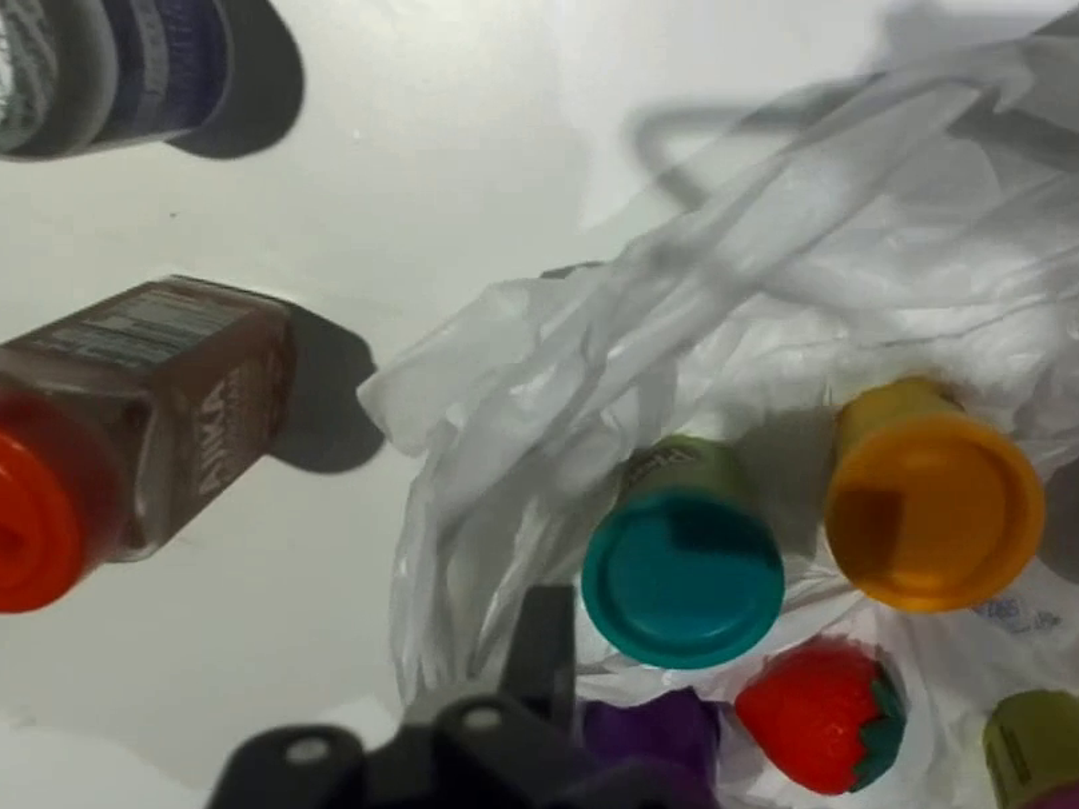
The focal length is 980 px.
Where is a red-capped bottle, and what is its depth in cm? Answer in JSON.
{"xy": [182, 399], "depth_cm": 21.9}
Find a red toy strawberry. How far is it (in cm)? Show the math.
Pixel: (817, 714)
Edges: (782, 655), (878, 778)
Apparent span = √((878 − 782)² + (778 − 655)²) = 156 px
True span ≈ 4.3 cm
Distance = focal length × true span ÷ apparent span = 980 × 4.3 ÷ 156 = 27.0 cm
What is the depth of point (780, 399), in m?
0.271
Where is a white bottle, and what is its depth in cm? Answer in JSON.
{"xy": [156, 67], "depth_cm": 21.4}
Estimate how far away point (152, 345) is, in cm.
22.9
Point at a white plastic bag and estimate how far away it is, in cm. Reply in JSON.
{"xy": [971, 239], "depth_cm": 24.3}
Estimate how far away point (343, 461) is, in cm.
29.8
